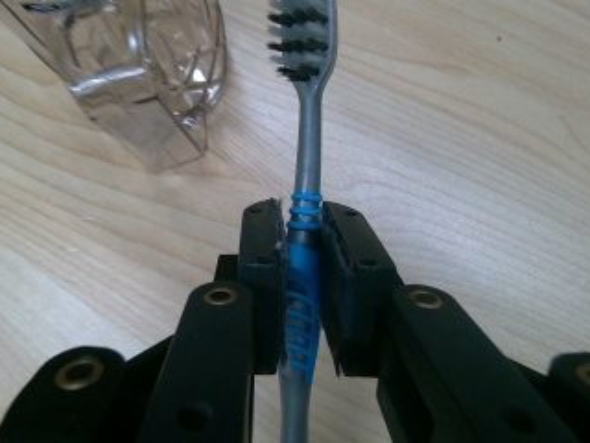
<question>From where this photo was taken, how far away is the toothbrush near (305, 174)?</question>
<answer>100 millimetres</answer>
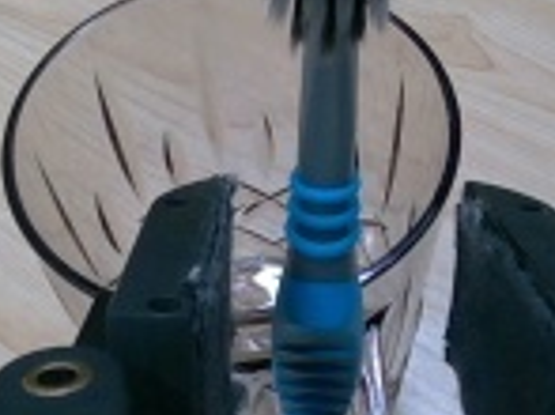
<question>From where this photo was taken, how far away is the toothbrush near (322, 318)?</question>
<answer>91 millimetres</answer>
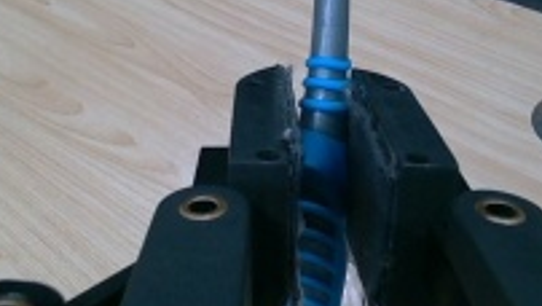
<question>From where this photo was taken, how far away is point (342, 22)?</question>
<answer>100 millimetres</answer>
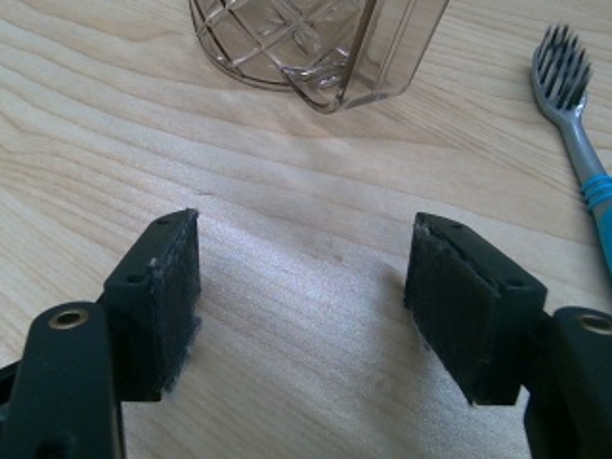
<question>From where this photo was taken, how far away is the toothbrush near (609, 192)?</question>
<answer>121 millimetres</answer>
